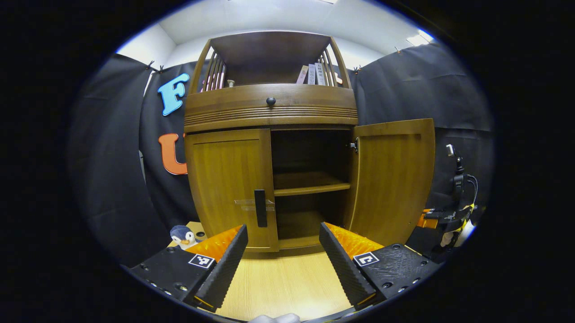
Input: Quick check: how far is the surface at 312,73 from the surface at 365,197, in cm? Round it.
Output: 63 centimetres.
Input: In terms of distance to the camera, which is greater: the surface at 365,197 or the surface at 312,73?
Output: The surface at 312,73.
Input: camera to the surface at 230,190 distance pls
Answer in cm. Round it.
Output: 40 centimetres.
